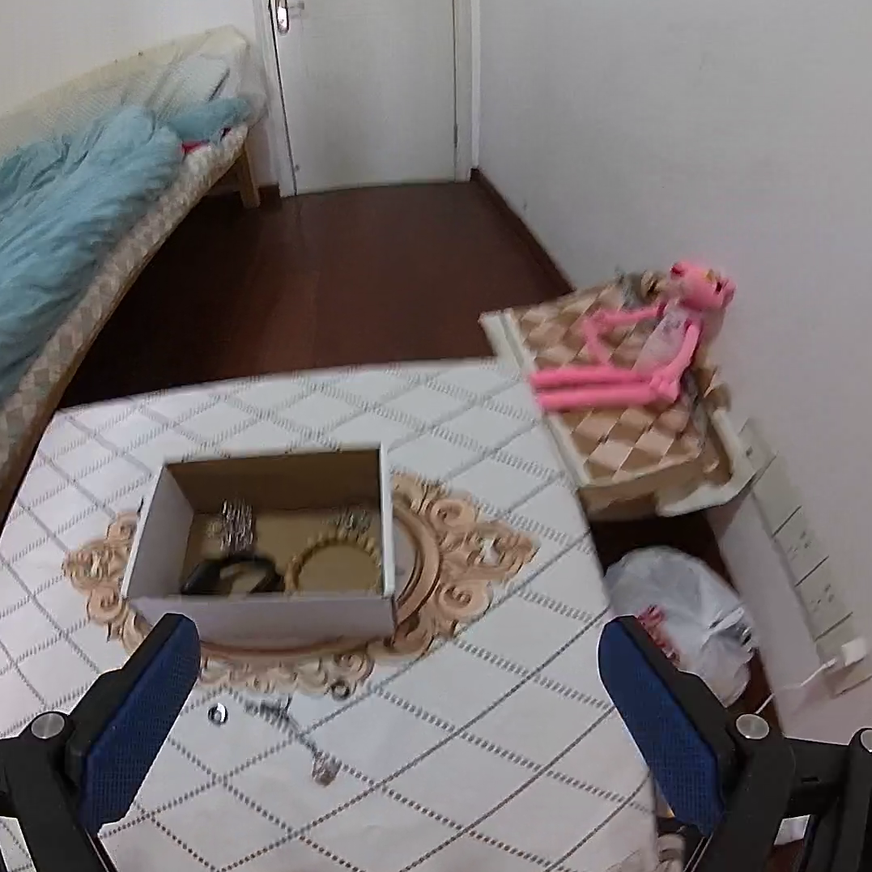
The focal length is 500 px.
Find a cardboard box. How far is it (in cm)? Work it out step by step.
Position in the image: (295, 493)
Opposite edges: (252, 456), (262, 648)
Apparent size = sqrt((262 - 252)^2 + (648 - 456)^2) = 192 px
Physical size ≈ 14.4 cm
Depth = focal length * physical size / apparent size = 500 * 14.4 / 192 = 37.5 cm
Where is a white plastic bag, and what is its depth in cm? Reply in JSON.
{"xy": [682, 602], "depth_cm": 63.6}
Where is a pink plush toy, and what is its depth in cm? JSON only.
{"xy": [695, 295], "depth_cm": 65.7}
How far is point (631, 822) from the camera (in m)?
0.243
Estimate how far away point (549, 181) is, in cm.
130.8
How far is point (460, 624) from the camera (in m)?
0.346
